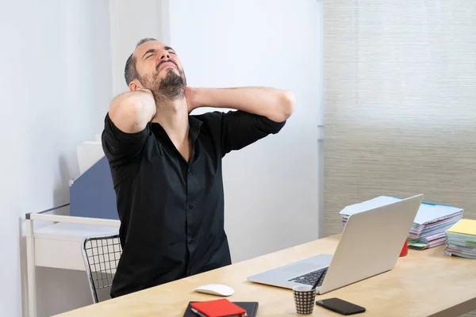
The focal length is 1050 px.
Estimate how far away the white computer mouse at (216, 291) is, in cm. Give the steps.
Edges: (196, 287), (234, 293)
Physical size across the view ≈ 10.4 cm
Size in pixels = sqrt((234 - 196)^2 + (293 - 287)^2) = 38 px
Distance = focal length * physical size / size in pixels = 1050 * 10.4 / 38 = 287.4 cm
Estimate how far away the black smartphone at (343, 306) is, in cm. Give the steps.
Edges: (315, 302), (365, 310)
Physical size across the view ≈ 13.1 cm
Size in pixels = sqrt((365 - 315)^2 + (310 - 302)^2) = 51 px
Distance = focal length * physical size / size in pixels = 1050 * 13.1 / 51 = 269.7 cm
